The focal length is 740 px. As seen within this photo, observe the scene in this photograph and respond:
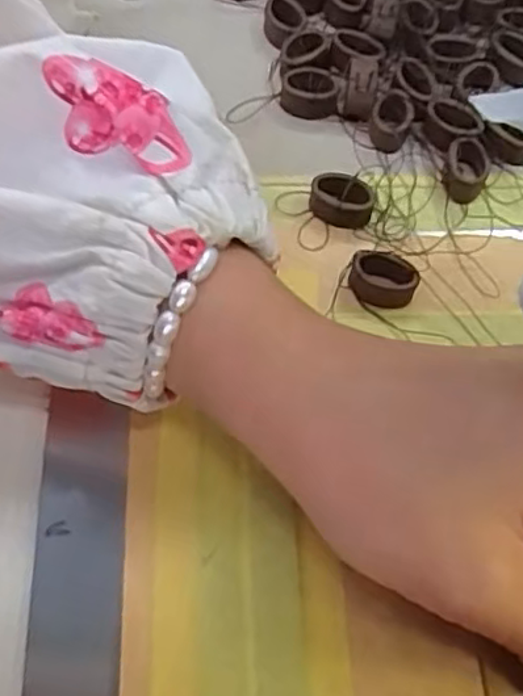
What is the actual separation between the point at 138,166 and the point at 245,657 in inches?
4.56

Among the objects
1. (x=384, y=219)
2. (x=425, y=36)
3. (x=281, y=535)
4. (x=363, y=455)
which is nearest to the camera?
(x=363, y=455)

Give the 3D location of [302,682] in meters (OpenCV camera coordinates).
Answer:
(0.010, 0.078, 0.172)

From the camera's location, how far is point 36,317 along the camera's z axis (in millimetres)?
169

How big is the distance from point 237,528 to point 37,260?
0.081m

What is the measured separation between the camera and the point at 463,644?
179mm

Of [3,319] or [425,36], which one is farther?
[425,36]

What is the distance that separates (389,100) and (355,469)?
0.155 meters

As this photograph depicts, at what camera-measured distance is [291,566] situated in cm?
18.5

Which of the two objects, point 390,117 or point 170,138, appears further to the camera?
point 390,117

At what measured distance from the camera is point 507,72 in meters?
0.277

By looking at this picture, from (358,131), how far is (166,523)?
0.153 meters

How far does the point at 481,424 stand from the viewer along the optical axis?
0.149m

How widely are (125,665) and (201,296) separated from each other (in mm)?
87

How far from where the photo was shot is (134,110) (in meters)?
0.165

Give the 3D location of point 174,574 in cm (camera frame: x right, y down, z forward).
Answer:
(-2.1, 5.6, 18.2)

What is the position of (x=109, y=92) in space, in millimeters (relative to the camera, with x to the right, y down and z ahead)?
(-33, -56, 165)

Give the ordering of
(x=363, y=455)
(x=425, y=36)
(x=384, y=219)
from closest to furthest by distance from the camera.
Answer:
(x=363, y=455) < (x=384, y=219) < (x=425, y=36)

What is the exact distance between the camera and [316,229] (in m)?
0.241

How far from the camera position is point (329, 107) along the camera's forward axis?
0.264 metres

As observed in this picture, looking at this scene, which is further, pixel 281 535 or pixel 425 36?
pixel 425 36

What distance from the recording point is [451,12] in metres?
0.284

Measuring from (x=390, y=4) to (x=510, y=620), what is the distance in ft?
0.726
